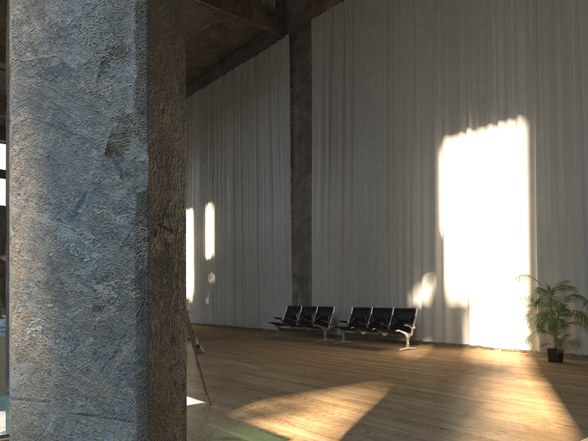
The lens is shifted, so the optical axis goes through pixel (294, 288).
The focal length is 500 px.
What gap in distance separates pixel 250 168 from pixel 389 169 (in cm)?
567

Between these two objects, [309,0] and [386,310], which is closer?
[386,310]

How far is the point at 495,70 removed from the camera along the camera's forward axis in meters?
9.84

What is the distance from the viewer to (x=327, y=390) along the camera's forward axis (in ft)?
19.3

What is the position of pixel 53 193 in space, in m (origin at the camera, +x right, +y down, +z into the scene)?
(-0.54, -0.21, 1.13)

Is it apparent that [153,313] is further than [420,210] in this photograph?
No

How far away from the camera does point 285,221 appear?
1472cm

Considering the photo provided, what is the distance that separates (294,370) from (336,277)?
594 cm

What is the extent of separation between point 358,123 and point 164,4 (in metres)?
12.0

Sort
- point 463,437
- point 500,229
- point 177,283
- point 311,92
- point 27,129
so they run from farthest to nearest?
point 311,92 → point 500,229 → point 463,437 → point 177,283 → point 27,129

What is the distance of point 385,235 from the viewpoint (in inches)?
464

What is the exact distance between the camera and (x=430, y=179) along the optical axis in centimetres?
1092

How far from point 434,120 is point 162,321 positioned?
1079cm

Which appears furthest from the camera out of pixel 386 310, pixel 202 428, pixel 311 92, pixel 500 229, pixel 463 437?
pixel 311 92

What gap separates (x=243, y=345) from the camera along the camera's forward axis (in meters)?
11.1

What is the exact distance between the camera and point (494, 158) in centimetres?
983

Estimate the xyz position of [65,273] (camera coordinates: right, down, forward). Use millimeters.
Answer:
(-508, -35, 1123)

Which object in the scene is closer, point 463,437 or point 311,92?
point 463,437

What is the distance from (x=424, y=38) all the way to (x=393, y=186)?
3.22m

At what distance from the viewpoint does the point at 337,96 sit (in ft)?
43.1

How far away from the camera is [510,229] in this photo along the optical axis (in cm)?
953

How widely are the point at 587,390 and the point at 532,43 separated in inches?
264

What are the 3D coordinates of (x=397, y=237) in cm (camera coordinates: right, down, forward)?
(236, -118, 1157)
